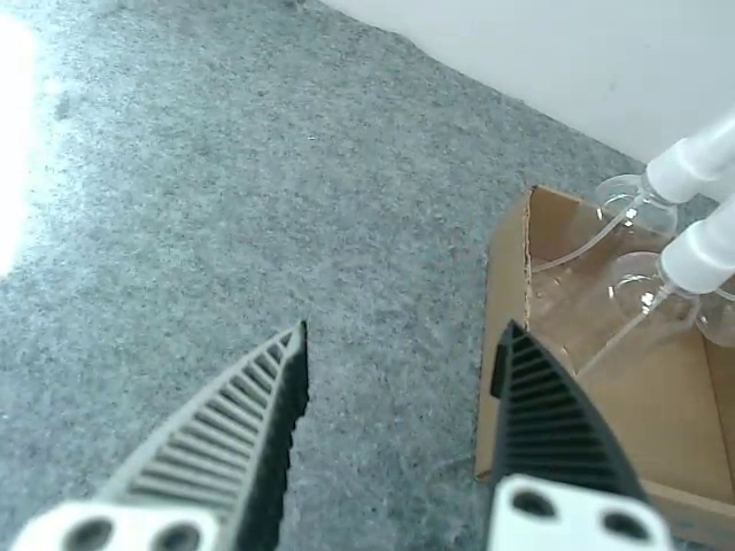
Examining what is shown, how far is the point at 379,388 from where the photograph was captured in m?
0.284

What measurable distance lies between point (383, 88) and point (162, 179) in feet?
0.654

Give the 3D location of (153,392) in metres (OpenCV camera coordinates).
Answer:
(-0.102, 0.053, 0.247)

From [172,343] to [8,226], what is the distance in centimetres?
11.4

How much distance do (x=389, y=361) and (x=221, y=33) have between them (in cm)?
30.4

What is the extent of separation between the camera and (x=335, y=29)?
459 millimetres

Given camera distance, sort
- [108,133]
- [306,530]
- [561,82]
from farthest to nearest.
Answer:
1. [561,82]
2. [108,133]
3. [306,530]

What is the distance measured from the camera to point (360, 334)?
301 millimetres

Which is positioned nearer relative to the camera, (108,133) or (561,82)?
(108,133)

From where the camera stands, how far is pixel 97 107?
13.54 inches

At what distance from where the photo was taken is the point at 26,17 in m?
0.371

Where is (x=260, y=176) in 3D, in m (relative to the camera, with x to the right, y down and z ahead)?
(-0.073, -0.069, 0.348)

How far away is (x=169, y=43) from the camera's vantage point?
39.9cm

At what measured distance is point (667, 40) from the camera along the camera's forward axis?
0.439m

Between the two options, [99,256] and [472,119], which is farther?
[472,119]

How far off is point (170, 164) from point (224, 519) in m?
0.300

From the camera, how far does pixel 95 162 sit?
318 millimetres

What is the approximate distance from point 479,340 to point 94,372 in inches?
8.33

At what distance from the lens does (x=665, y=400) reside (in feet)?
1.145

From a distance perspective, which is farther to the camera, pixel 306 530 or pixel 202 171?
pixel 202 171

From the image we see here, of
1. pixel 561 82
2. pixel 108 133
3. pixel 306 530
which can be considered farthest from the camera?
pixel 561 82

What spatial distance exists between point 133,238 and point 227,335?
0.268 ft

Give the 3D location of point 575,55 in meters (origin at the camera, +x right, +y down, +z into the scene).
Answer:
(0.189, -0.205, 0.477)
